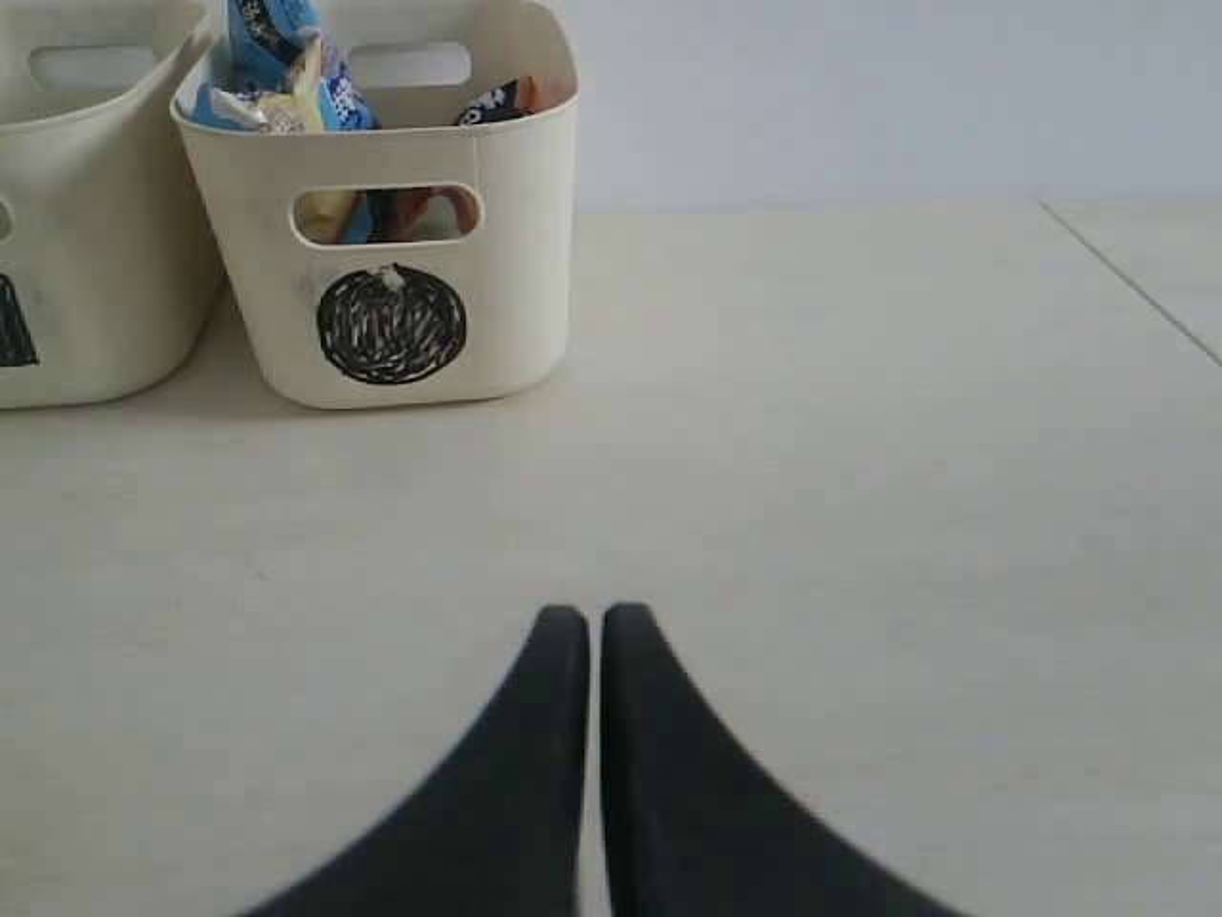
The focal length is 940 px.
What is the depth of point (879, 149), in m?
0.656
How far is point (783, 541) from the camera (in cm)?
39.0
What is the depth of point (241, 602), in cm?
36.4
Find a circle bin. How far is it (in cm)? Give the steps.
Pixel: (451, 319)
Opposite edges: (210, 215), (572, 189)
Size in the image = sqrt((572 - 210)**2 + (215 - 189)**2) = 363 px
Real size ~ 15.7 cm
Depth = focal length * real size / size in the image = 940 * 15.7 / 363 = 40.7 cm
